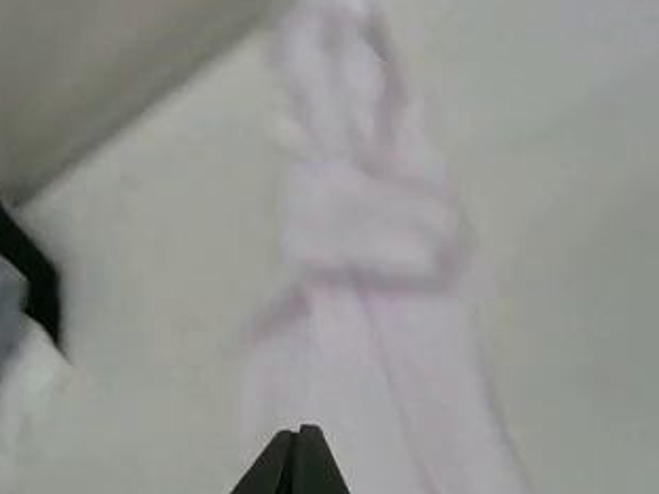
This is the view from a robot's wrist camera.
### How far from the camera would you say the point at (39,167) is?
(a) 159 centimetres
(b) 73 centimetres
b

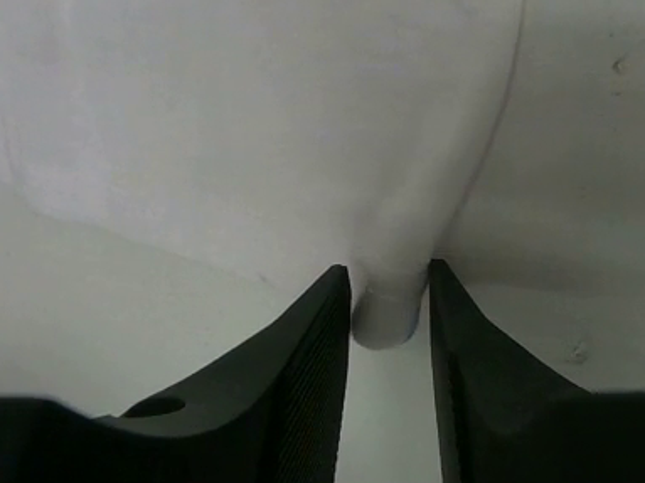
### How far from the camera would you say the point at (556,179) is?
(a) 13 centimetres
(b) 19 centimetres
a

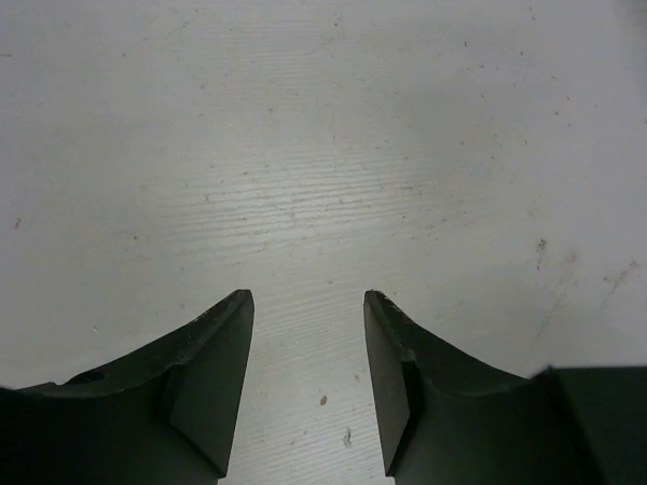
### How far from the camera would you say the point at (435,313) is?
(a) 7 centimetres
(b) 3 centimetres
(c) 28 centimetres
(d) 14 centimetres
c

